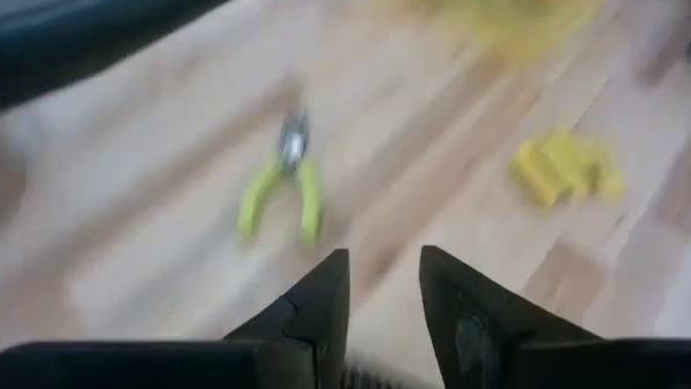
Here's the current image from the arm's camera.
What distance separates the point at (635, 297) from the point at (225, 213), in centimeters?
Answer: 33.8
From where the camera stands, is the point at (266, 54) or the point at (225, 213) closer?
Answer: point at (225, 213)
Between the point at (456, 281) and the point at (441, 150), which is nearer the lens?
Answer: point at (456, 281)
Estimate depth: the point at (635, 297). Measure in centimeters.
Answer: 28.9
